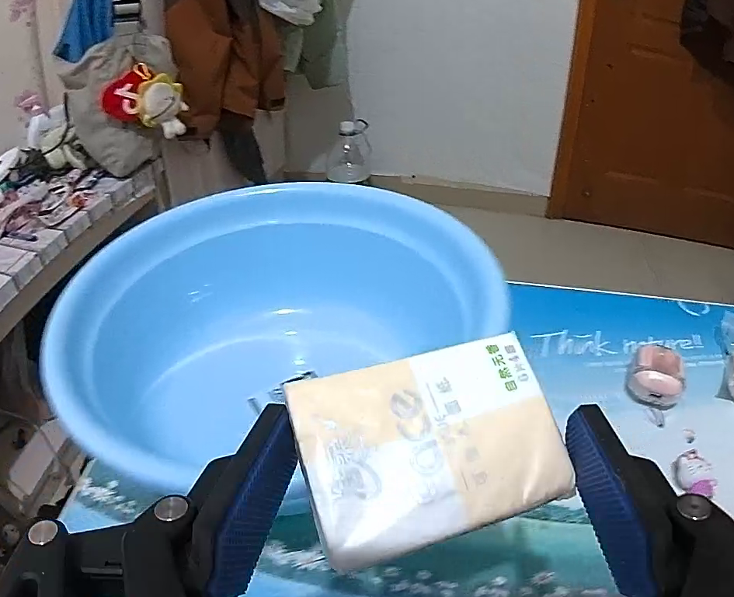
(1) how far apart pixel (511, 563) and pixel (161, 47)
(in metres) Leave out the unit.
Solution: 1.086
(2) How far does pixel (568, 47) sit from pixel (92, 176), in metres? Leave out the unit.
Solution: 1.426
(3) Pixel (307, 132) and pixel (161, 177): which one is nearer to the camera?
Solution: pixel (161, 177)
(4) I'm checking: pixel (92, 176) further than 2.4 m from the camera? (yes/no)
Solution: No.
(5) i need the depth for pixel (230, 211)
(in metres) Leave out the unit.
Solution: 0.351
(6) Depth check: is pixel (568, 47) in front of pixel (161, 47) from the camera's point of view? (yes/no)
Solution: No.
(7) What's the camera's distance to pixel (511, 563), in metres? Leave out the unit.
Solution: 0.212
